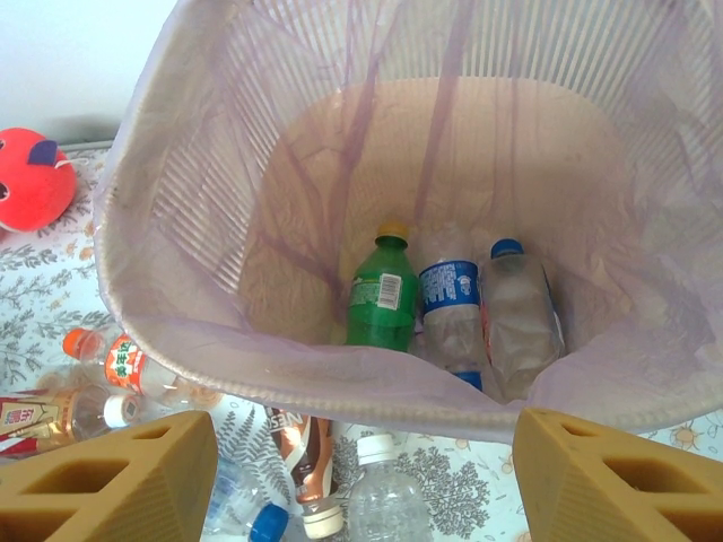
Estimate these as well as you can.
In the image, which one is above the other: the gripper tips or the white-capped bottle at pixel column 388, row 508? the gripper tips
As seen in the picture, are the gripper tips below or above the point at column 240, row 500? above
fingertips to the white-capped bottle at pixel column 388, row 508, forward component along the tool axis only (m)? 0.176m
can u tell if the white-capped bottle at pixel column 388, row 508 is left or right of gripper right
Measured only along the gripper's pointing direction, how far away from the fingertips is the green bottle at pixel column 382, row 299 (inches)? 10.6in
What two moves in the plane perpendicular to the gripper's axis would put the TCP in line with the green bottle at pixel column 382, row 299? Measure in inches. right by 0.7in; down by 4.9in
